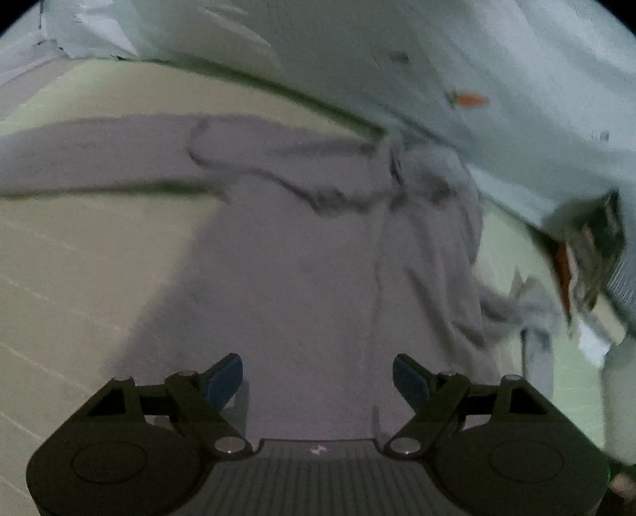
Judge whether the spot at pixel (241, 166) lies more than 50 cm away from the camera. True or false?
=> false
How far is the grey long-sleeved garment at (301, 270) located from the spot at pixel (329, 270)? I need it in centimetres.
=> 2.3
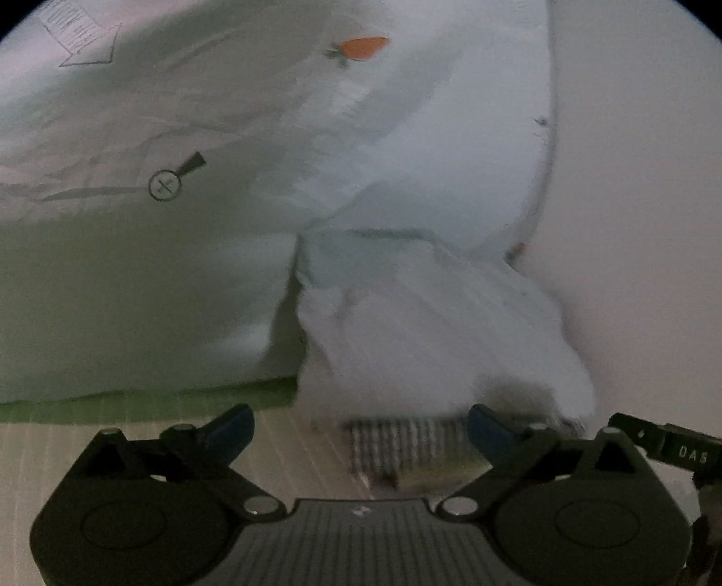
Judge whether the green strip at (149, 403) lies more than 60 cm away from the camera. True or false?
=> false
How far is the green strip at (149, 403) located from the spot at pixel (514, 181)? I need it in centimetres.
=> 60.9
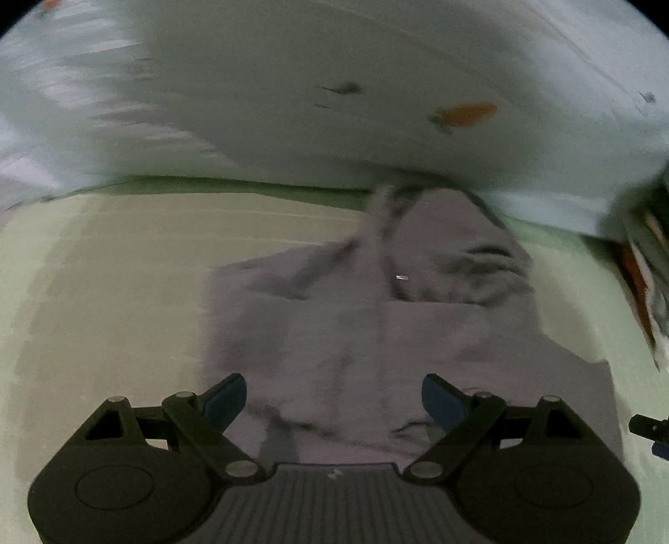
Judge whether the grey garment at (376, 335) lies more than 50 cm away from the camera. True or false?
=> false
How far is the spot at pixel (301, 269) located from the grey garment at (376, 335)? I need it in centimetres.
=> 8.6
